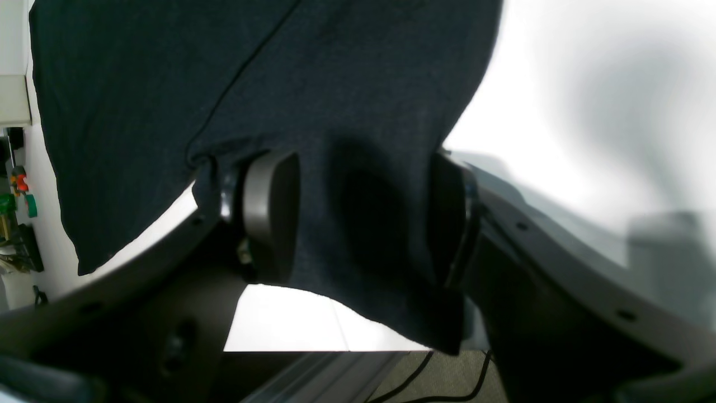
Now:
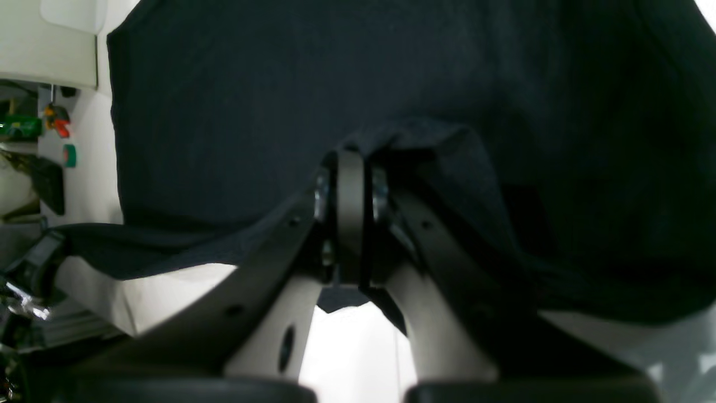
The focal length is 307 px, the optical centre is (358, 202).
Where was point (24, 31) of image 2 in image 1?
out of view
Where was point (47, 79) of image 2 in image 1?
out of view
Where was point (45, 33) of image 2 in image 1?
out of view
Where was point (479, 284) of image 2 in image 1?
on the gripper
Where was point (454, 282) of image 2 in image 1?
on the gripper
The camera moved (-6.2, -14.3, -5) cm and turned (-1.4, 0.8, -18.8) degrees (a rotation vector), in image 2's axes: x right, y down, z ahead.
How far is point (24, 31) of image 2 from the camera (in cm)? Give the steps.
Same point in image 1: out of view, so can't triangulate
Depth by eye ≈ 50.0 cm
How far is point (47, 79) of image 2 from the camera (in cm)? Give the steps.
Same point in image 1: out of view, so can't triangulate
Depth by eye ≈ 53.0 cm
